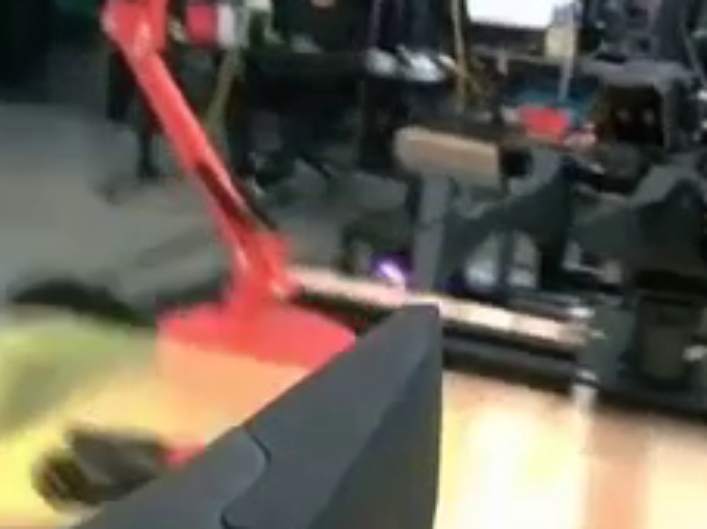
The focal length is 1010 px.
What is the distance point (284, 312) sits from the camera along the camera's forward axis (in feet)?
2.61

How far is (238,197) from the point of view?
0.74m

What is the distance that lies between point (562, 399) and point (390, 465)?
0.71 m

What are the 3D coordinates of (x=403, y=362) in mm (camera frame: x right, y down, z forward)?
(5, 8, 89)

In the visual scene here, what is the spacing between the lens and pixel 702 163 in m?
0.59

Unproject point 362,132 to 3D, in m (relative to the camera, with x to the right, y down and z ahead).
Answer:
(0.049, -0.542, 4.130)

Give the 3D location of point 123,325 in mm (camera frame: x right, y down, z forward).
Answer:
(-155, 40, 736)

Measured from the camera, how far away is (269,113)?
4268 millimetres

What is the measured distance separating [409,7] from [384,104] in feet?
1.31

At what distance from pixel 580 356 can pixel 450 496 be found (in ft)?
0.85

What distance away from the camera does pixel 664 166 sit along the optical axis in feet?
1.89

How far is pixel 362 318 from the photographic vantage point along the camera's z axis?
84.0 cm

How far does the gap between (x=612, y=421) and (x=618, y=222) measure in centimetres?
22.2

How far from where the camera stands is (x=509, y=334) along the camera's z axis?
0.85 m

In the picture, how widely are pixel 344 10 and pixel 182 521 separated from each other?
4142mm

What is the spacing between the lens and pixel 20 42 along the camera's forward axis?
4.81 metres

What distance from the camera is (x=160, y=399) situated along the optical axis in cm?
60.4

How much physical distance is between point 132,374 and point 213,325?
0.498 feet

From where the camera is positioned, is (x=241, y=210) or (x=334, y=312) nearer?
(x=241, y=210)
